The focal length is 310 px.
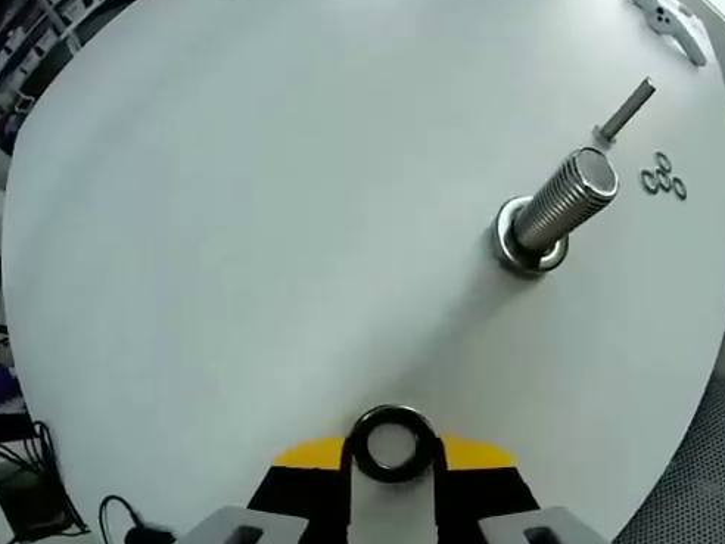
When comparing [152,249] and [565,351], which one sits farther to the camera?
[152,249]

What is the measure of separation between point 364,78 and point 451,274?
0.433 ft

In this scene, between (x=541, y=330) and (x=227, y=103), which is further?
(x=227, y=103)

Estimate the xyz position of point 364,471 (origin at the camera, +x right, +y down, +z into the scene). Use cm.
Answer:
(0.0, 8.3, 11.1)

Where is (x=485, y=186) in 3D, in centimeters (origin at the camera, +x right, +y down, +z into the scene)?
(5.9, -4.3, 14.1)

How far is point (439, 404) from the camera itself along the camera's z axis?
0.119m

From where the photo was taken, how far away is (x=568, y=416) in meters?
0.110

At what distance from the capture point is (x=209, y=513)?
0.113 metres

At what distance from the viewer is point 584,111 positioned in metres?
0.151

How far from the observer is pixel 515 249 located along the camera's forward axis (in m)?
0.118

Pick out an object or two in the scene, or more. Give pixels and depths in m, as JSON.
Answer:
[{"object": "dark washer", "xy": [391, 443], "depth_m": 0.117}, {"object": "white table", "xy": [265, 193], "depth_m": 0.151}, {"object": "thick threaded stud", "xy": [556, 214], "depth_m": 0.086}]

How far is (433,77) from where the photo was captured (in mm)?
164

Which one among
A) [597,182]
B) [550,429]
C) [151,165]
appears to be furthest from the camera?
[151,165]

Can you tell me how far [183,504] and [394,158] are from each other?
219 millimetres

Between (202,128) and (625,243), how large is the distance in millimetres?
265

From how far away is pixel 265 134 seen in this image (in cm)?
16.2

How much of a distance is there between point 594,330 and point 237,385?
0.563ft

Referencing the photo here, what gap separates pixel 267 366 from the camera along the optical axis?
13.0cm
